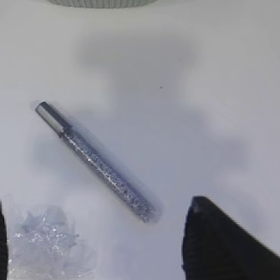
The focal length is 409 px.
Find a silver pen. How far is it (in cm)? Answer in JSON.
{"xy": [95, 160], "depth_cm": 32.3}
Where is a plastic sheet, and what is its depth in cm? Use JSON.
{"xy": [50, 247], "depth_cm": 32.0}
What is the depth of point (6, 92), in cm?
35.5
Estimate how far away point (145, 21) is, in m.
0.36
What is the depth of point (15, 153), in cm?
34.1
